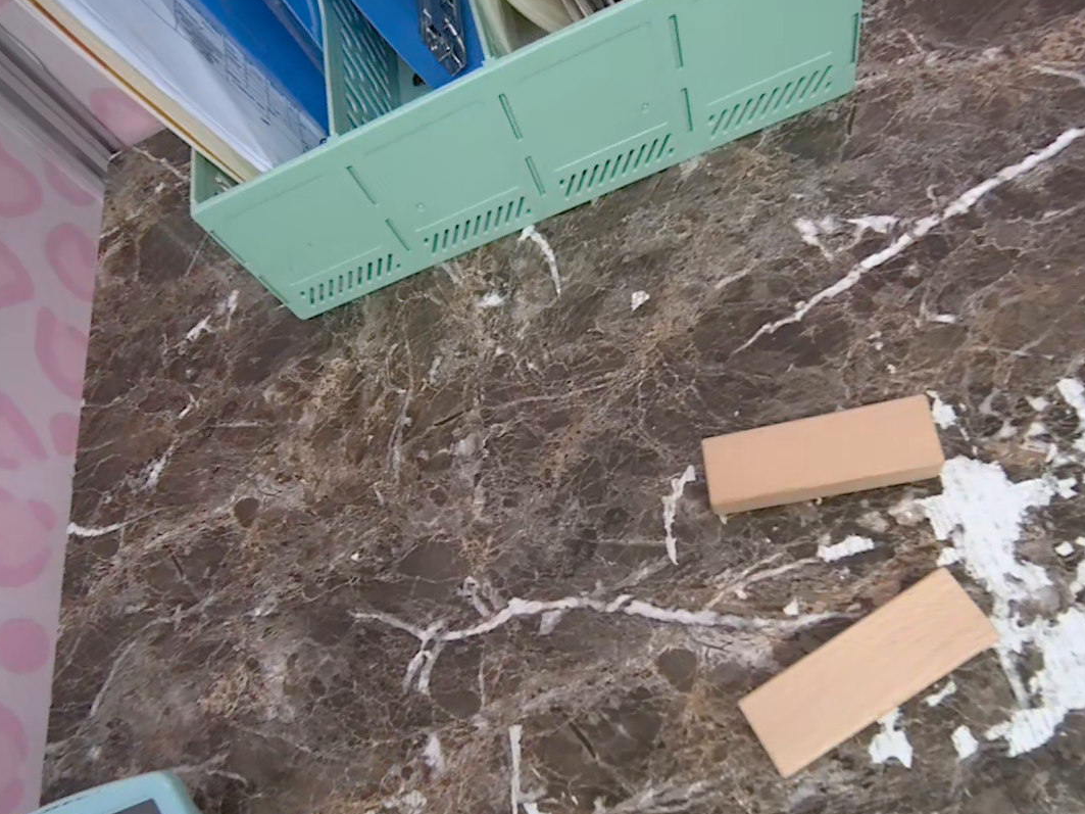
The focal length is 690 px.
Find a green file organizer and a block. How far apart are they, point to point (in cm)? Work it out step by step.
Green file organizer: at (727, 49), depth ≈ 31.2 cm
Block: at (924, 632), depth ≈ 24.6 cm
Difference in the image plane ≈ 24.3 cm
Depth difference = 31.2 − 24.6 = 6.6 cm
Straight-line distance = √(difference in the image plane² + depth difference²) = √(24.3² + 6.6²) = 25.2 cm
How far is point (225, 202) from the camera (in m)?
0.335
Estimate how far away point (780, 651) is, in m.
0.274
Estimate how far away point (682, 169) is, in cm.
36.3
